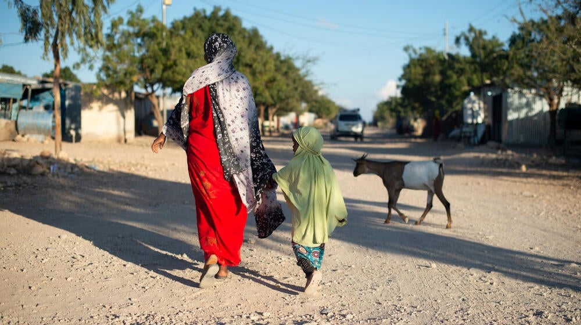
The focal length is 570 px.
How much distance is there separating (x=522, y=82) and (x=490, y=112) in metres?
10.6

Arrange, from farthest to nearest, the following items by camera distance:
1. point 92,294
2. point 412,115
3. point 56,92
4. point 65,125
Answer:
point 412,115, point 65,125, point 56,92, point 92,294

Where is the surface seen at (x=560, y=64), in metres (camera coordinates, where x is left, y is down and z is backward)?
(-7.08, -2.58, -14.95)

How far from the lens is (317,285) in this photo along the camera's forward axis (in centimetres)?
459

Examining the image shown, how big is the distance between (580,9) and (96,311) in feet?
44.3

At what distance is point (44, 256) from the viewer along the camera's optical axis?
5.66 metres

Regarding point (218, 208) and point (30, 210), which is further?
point (30, 210)

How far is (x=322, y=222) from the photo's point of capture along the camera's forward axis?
15.3 feet

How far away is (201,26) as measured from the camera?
4781cm

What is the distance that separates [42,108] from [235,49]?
2338cm

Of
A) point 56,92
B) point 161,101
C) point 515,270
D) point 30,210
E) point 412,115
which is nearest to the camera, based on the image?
point 515,270

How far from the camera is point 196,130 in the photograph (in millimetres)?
4906

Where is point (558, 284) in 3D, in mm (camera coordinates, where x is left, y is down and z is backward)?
(-2343, 1069, -4988)

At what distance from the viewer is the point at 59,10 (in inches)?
533

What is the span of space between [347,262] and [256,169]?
1.51m

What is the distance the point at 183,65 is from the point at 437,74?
23.8m

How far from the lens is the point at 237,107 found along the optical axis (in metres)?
4.91

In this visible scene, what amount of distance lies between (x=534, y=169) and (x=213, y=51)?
14.2m

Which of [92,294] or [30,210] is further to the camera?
[30,210]

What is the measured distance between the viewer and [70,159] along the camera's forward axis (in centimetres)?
1492

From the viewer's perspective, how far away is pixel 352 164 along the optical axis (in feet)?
61.2

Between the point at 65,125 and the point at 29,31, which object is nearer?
the point at 29,31

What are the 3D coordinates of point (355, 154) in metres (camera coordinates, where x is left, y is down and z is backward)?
(-2.72, -0.33, -23.98)
